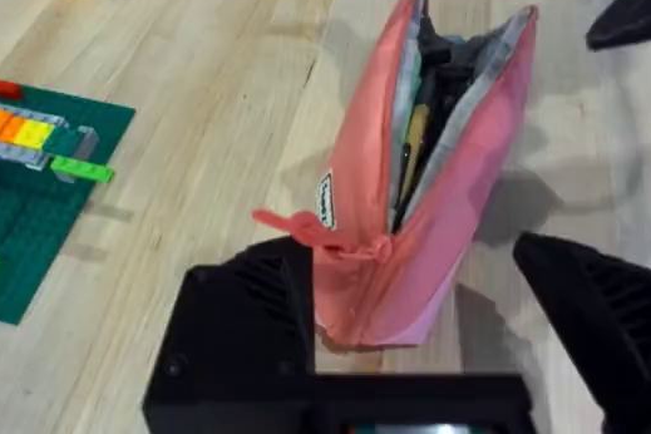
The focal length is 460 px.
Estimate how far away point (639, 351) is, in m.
0.142
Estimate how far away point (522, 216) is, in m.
0.302
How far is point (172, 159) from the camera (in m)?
0.311
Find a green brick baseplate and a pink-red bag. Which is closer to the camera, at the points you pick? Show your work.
Green brick baseplate: at (70, 166), depth ≈ 23.9 cm
Pink-red bag: at (383, 271), depth ≈ 19.0 cm
Comparison: 19.0 < 23.9
Closer to the camera: pink-red bag
